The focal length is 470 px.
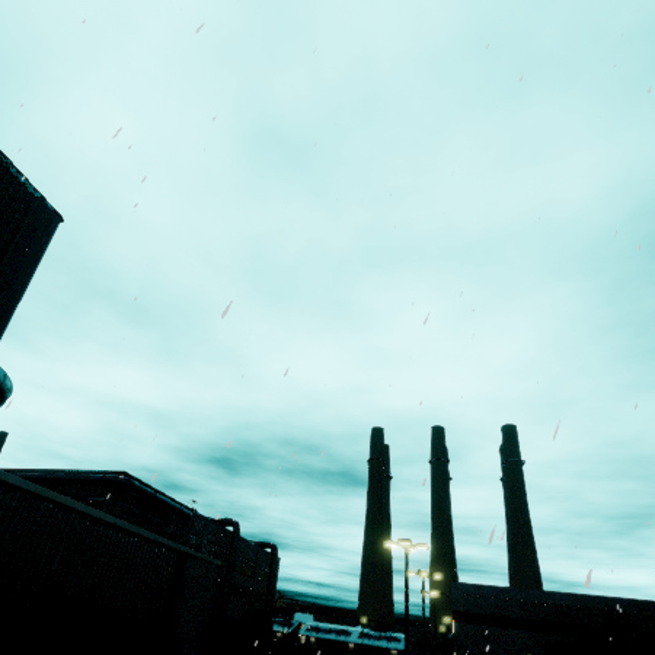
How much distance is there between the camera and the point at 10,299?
12.5 metres

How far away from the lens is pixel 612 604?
4030 centimetres

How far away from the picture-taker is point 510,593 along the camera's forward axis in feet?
139

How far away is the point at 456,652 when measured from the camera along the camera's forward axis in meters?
40.3

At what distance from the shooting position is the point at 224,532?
177 ft

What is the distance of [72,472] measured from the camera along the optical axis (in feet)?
129

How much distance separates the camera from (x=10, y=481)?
3656 millimetres

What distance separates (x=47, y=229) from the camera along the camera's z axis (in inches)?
557
